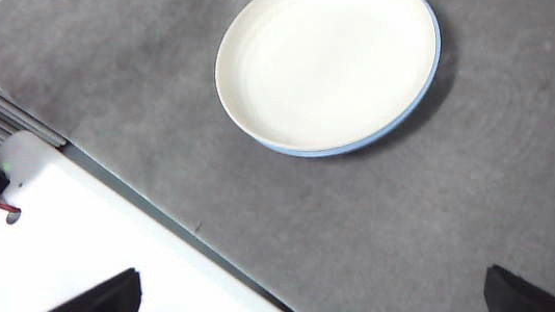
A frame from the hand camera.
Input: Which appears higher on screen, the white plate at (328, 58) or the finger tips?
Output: The white plate at (328, 58) is higher in the image.
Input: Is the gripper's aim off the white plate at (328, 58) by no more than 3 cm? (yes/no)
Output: yes
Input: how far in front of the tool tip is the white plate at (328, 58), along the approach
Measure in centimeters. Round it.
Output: 35 cm more.
